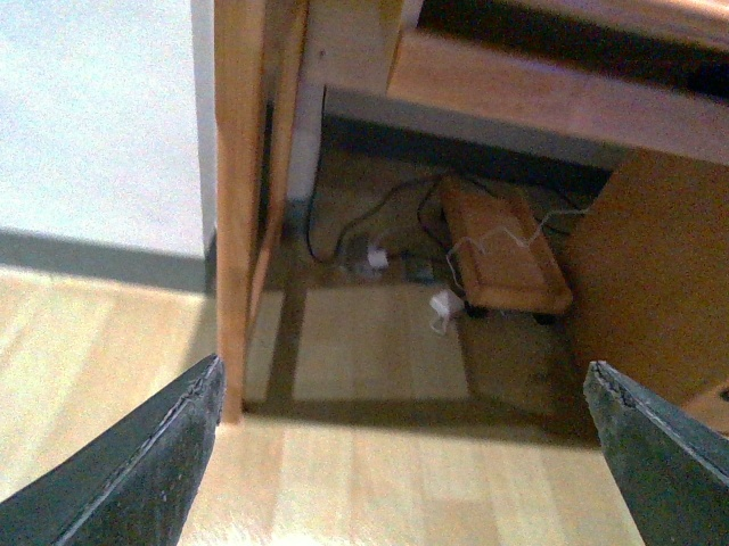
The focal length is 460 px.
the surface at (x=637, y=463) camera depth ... 8.5 cm
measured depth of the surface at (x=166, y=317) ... 88.0 cm
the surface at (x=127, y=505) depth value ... 6.7 cm
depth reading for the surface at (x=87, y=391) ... 75.3 cm
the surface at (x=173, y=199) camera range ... 77.7 cm
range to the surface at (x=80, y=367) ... 78.0 cm
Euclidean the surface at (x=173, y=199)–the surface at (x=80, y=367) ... 33.4 cm
